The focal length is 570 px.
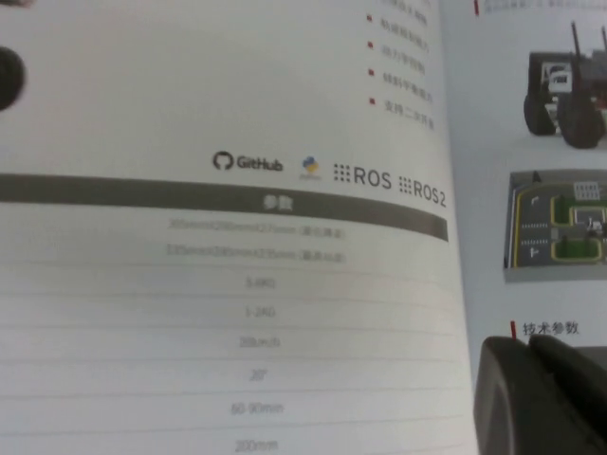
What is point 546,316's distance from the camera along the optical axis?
0.735ft

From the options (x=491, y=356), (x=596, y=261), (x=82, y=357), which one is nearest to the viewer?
(x=491, y=356)

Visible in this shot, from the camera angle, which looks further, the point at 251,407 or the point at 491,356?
the point at 251,407

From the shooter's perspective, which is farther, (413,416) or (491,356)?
(413,416)

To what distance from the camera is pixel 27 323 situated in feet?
0.511

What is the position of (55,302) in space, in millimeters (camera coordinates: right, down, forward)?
(-67, 19, 159)

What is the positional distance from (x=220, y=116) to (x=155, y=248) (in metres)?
0.051

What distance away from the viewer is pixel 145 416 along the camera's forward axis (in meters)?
0.158

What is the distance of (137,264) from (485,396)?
0.341 ft

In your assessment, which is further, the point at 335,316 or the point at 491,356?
the point at 335,316

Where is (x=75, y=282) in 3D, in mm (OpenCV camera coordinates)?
(-63, 13, 162)

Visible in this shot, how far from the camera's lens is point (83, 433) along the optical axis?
153 millimetres

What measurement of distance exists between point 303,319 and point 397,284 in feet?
0.127

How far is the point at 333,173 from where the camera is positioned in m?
0.200

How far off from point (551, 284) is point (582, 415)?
15.1cm

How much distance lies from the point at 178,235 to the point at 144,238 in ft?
0.033

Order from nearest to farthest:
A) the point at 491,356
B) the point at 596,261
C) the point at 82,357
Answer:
the point at 491,356, the point at 82,357, the point at 596,261

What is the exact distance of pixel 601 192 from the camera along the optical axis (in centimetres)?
23.5

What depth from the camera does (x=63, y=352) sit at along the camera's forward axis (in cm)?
15.6

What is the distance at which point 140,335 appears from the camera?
163 millimetres

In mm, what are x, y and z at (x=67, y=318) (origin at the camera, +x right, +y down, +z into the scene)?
(-64, 23, 159)

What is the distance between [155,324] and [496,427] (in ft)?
0.329

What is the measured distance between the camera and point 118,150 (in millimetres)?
176
